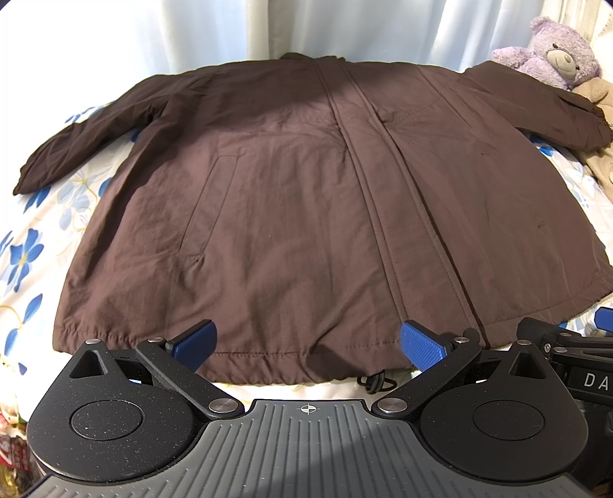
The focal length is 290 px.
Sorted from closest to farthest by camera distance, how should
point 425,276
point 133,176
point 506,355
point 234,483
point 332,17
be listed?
point 234,483, point 506,355, point 425,276, point 133,176, point 332,17

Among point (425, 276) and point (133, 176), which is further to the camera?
point (133, 176)

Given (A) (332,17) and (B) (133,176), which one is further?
(A) (332,17)

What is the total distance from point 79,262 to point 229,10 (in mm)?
642

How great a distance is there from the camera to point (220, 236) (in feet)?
0.791

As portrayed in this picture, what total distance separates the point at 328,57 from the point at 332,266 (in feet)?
1.671

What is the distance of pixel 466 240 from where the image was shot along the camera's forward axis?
0.226m

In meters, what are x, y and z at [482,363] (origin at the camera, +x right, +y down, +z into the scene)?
(0.058, 0.039, 0.076)

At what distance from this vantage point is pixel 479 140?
11.89 inches

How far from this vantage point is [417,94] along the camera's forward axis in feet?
1.216

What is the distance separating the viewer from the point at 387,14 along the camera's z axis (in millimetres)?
511

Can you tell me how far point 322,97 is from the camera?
1.234ft

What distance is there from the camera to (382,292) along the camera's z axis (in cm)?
20.9

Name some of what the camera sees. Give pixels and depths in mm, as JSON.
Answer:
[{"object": "dark brown jacket", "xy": [299, 199], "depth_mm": 264}]

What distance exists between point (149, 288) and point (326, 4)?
709 millimetres

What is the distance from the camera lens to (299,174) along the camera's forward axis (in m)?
0.282

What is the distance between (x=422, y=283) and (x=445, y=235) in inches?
2.22

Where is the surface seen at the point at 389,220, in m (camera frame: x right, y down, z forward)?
(0.073, -0.024, 0.245)
